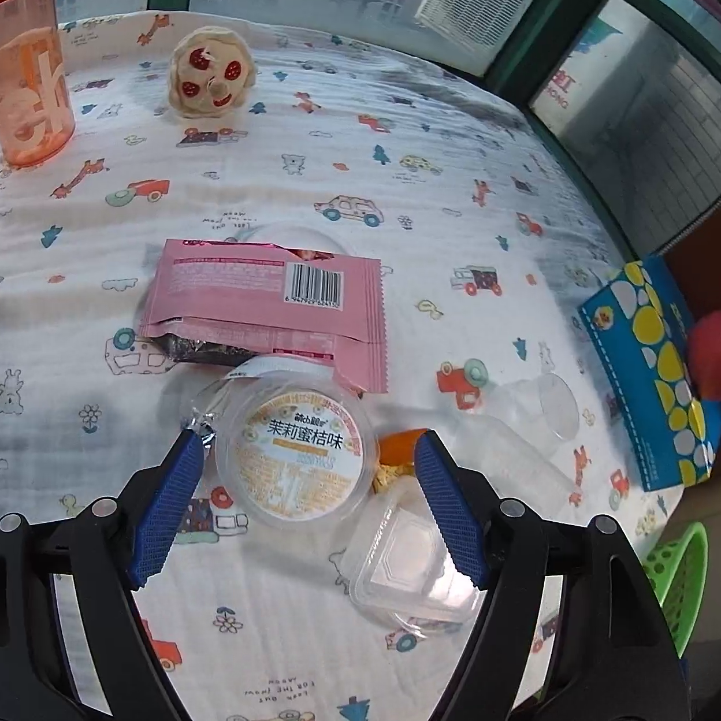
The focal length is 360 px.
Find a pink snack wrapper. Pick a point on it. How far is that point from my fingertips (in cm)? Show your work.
Where the fingertips would meet: pixel (309, 436), depth ≈ 13.1 cm
Pink snack wrapper: pixel (272, 311), depth ≈ 17.2 cm
Ahead = object depth - fingertip depth = 17.2 - 13.1 = 4.1 cm
Right of the fingertips ≈ -1.8 cm
Down from the fingertips ≈ -5.0 cm
Distance = √(ahead² + right² + down²) = √(4.1² + (-1.8)² + (-5.0)²) = 6.7 cm
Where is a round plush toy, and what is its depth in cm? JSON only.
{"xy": [212, 77], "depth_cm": 22.1}
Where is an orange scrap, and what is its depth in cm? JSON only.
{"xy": [397, 453], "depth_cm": 16.9}
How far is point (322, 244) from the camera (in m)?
0.212
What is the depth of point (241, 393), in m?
0.154
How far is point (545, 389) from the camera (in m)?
0.171
